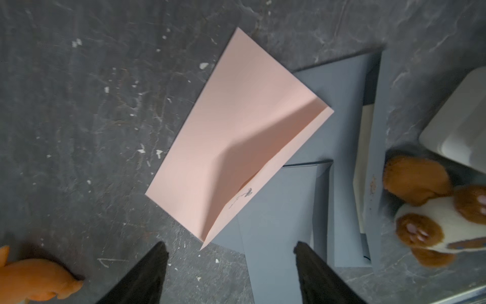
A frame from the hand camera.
> With a dark bar growing down from the image's top, would the toy stay uncovered longer than the envelope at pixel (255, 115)?
Yes.
> Turn this picture upside down. Is the toy then on the left or right of the envelope?
Left.
> From the camera's view, which side of the toy should you push, right or left, to slide it away from the envelope?
Left.
